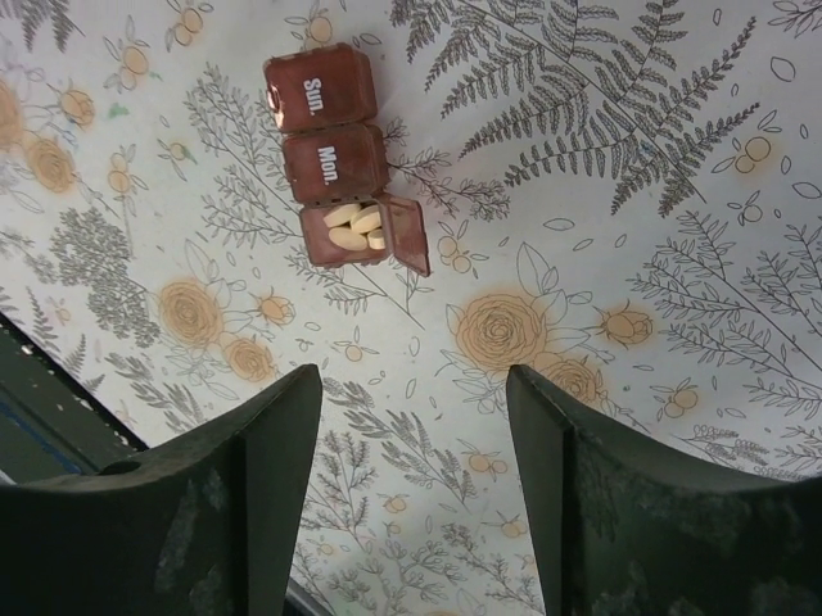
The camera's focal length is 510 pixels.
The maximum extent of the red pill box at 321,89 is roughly 4 cm.
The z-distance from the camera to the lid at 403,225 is 18 cm.
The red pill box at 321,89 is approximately 3 cm in width.
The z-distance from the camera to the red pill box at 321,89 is 19 cm.
